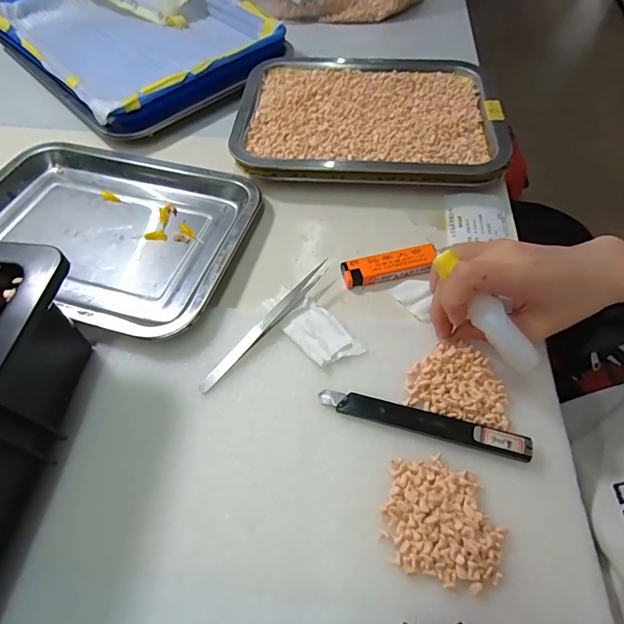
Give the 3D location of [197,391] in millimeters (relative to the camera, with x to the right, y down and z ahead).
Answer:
(-81, 56, 283)

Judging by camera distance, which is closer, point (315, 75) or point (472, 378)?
point (472, 378)

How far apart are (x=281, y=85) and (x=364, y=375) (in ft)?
1.110

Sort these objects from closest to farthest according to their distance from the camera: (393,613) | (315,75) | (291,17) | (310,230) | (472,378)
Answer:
(393,613) < (472,378) < (310,230) < (315,75) < (291,17)

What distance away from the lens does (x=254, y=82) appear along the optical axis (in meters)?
0.437

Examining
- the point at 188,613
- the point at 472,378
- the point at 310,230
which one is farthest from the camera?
the point at 310,230

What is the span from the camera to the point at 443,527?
22.6 centimetres

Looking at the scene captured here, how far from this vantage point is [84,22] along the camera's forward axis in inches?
20.58

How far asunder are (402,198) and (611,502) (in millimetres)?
279

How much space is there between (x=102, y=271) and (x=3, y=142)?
0.805 ft

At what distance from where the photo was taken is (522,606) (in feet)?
0.692

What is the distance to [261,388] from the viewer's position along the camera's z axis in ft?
0.933

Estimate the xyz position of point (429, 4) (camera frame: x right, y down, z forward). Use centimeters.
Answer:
(17.5, -45.7, 59.7)

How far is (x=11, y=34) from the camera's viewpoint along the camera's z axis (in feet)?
1.531

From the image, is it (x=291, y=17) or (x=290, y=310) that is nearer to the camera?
(x=290, y=310)

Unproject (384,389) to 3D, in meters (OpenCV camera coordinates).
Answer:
(0.050, 0.054, 0.278)

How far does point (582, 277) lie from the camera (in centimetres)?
24.5

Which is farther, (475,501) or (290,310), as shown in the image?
(290,310)

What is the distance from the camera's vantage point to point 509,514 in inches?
9.30

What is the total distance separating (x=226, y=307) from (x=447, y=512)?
0.206 meters

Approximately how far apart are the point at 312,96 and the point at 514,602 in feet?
1.484

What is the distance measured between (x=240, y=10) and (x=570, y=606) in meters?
0.654

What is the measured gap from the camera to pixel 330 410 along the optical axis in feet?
0.898
